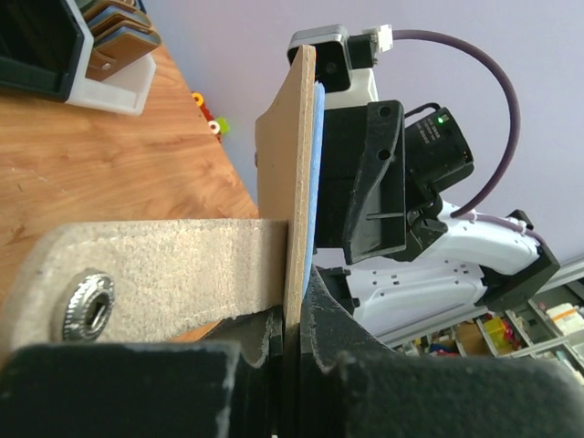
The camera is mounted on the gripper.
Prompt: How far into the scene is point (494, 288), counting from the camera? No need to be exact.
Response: 54 cm

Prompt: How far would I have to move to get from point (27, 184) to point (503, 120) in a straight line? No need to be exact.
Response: 74 cm

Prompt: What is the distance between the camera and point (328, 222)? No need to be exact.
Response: 28 cm

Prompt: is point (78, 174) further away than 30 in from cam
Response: nope

